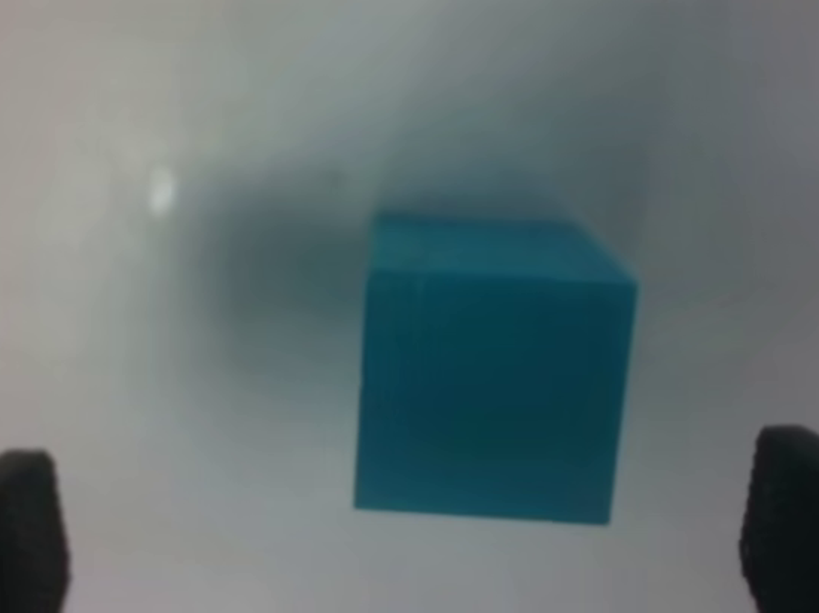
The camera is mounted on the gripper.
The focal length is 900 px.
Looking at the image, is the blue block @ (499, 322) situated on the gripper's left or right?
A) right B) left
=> A) right
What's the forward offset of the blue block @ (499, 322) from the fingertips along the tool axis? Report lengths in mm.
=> 19 mm.
